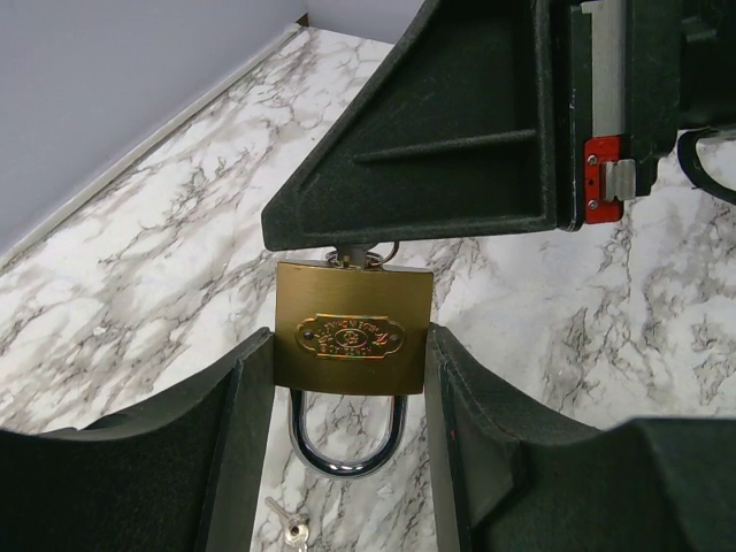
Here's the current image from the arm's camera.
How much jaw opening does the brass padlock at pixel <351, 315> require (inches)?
I'd estimate 1.8 in.
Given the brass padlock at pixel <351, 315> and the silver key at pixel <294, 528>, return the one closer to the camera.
Should be the brass padlock.
